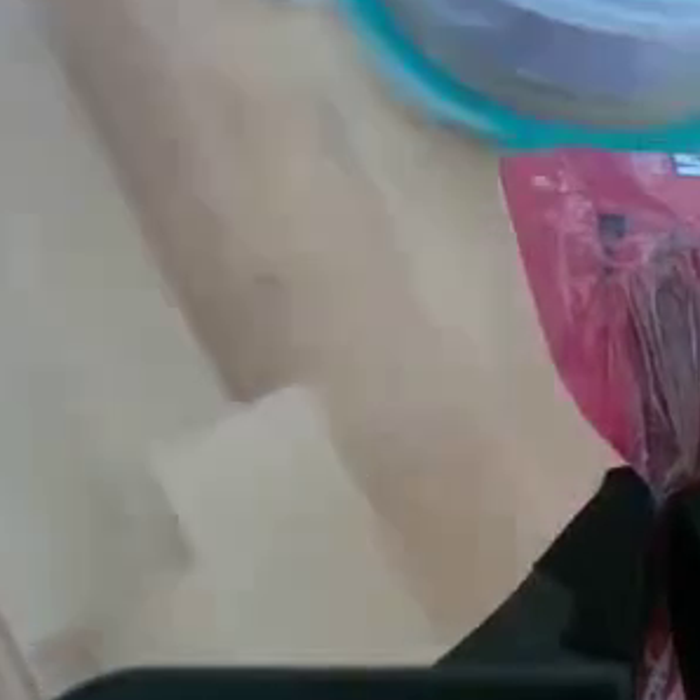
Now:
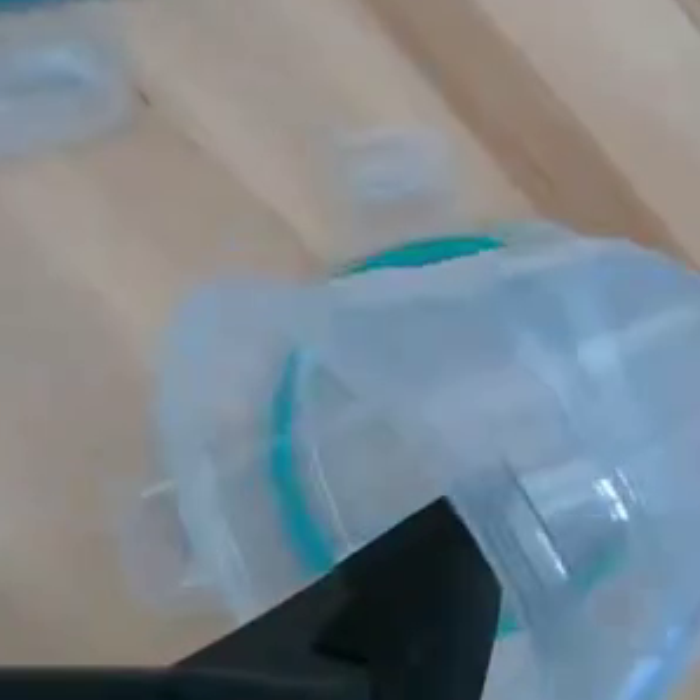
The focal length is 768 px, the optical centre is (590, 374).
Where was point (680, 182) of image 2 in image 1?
out of view
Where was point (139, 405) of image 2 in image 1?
hidden
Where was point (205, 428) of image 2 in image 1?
hidden
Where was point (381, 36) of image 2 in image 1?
out of view
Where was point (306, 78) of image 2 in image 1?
out of view
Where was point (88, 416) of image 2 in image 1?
hidden
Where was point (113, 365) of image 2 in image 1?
hidden
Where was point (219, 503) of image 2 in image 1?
hidden
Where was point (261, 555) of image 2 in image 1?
out of view
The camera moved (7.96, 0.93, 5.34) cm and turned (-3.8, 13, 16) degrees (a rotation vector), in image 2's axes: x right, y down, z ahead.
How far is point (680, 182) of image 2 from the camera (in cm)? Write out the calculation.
In image 1: out of view, so can't triangulate
Estimated depth ~ 25.0 cm
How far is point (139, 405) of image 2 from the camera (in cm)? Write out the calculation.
In image 1: hidden, so can't triangulate
Estimated depth ~ 17.6 cm
